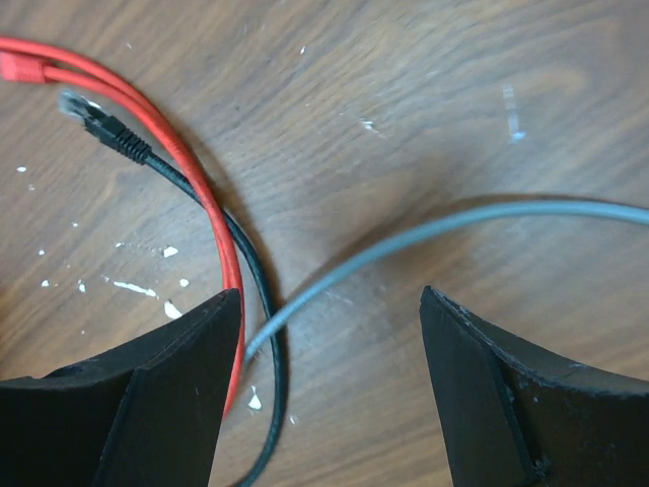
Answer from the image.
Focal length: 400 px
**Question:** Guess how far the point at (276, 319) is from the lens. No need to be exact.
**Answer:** 20 cm.

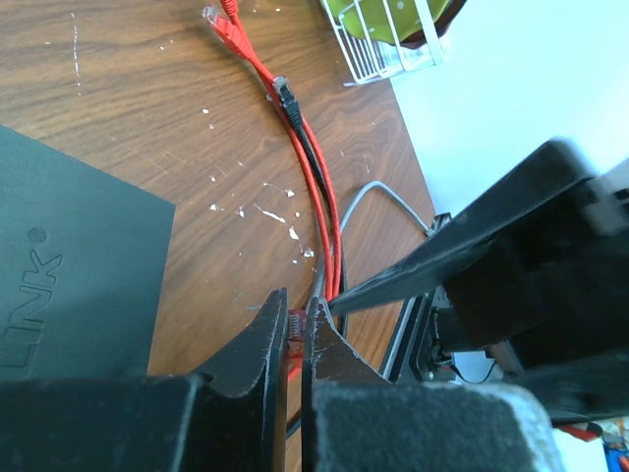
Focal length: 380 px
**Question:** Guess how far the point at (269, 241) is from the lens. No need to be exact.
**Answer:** 29 cm.

